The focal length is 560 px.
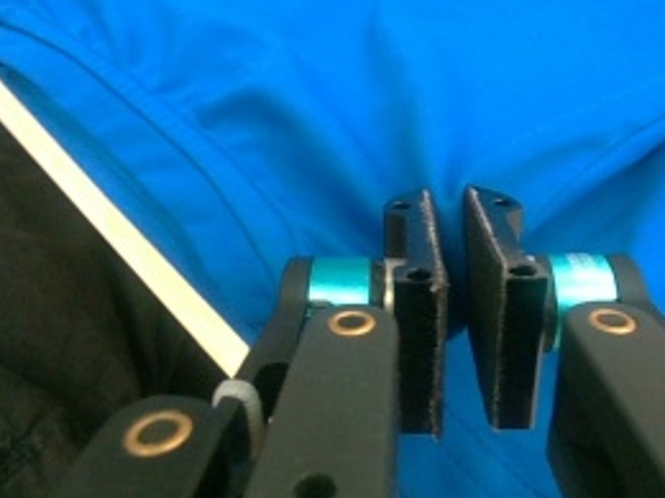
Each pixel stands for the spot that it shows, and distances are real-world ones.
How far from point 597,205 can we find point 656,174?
0.066ft

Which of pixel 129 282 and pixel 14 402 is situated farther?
pixel 129 282

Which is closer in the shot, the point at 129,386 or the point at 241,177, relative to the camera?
the point at 241,177

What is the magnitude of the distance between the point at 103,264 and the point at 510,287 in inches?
12.06

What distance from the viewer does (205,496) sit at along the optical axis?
0.176ft

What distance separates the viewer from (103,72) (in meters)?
0.177

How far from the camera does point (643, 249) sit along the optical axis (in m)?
0.141

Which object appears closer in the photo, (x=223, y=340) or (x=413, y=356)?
(x=413, y=356)

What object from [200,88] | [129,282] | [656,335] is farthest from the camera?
[129,282]

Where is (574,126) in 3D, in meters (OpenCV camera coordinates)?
(0.068, -0.035, 0.150)

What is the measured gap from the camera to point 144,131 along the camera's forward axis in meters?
0.168

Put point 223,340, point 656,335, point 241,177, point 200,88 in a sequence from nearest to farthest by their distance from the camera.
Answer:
point 656,335 → point 223,340 → point 241,177 → point 200,88

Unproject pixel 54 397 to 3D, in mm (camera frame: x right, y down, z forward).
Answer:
(-134, 72, 286)

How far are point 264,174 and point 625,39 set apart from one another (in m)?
0.121

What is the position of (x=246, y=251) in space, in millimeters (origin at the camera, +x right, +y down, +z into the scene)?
(-21, 1, 144)

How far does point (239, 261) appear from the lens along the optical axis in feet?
0.476

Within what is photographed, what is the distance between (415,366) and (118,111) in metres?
0.129

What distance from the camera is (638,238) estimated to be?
143mm

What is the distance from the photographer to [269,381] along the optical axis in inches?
2.89

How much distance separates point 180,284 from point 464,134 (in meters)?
0.088

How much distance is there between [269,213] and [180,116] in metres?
0.048

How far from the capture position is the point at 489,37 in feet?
0.565

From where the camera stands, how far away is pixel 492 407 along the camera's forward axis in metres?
0.091
